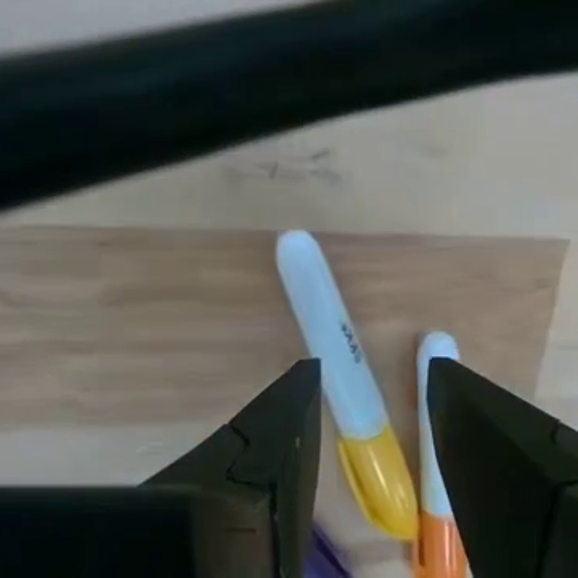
If I want a cropped picture showing the yellow-capped marker at 344,378 without the dark blurred bar at 217,97, should I cut from the right or left side? left
If the robot must leave behind whichever item appears nearer the top of the photo, which of the dark blurred bar at 217,97 or the yellow-capped marker at 344,378 does it take? the yellow-capped marker
Which side of the frame, left or right, would you cut away to lose the dark blurred bar at 217,97 while keeping the yellow-capped marker at 344,378? left
Reading the image from its top edge downward, does the dark blurred bar at 217,97 come after the yellow-capped marker at 344,378? no
